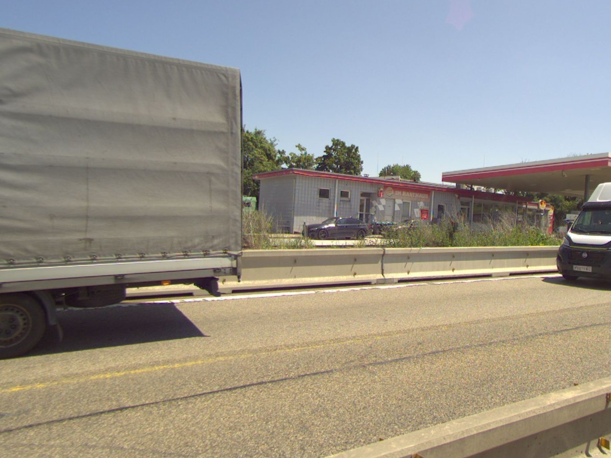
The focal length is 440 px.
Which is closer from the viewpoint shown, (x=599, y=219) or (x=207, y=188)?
(x=207, y=188)

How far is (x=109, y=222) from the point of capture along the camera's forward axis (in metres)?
4.97

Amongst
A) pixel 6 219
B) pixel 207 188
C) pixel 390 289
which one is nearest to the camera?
pixel 6 219

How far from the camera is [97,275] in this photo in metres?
4.99

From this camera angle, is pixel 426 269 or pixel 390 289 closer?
pixel 390 289

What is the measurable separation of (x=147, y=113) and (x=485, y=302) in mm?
6269

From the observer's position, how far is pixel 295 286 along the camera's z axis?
9.16 meters

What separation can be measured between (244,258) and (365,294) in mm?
3335

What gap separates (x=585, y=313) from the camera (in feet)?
22.3

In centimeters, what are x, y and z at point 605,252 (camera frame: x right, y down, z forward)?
(753, 56, 1034)

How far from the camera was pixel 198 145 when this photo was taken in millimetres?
5370

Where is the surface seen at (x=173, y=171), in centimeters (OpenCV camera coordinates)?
(-153, -65, 528)

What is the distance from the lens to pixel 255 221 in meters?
5.73

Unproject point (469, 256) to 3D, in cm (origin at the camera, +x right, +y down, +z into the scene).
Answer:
(449, 73, 1157)

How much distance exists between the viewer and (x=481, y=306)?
23.9 ft

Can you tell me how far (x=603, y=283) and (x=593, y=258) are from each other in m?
0.75

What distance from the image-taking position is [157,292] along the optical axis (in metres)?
6.08

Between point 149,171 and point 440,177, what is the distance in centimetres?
3673

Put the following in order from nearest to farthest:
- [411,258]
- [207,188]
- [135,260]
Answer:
[135,260]
[207,188]
[411,258]

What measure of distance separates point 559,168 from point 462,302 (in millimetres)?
26068

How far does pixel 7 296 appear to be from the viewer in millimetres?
4735

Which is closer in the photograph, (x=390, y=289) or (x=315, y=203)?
(x=390, y=289)

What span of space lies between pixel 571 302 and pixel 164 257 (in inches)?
278
